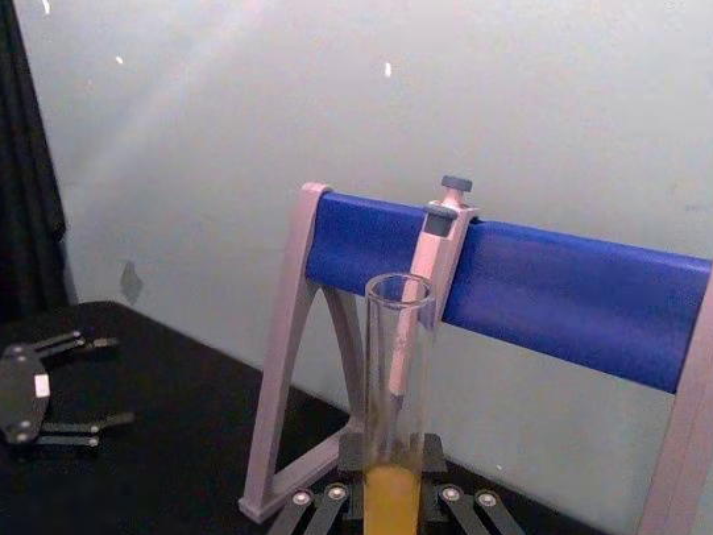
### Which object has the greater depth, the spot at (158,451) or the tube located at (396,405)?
The spot at (158,451)

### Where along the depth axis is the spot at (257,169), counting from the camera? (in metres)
~0.594 metres

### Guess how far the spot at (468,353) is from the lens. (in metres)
~0.474 metres

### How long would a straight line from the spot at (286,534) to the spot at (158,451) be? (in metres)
~0.441 metres

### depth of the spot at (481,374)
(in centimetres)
~47.1 centimetres

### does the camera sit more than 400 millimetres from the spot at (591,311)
Nope

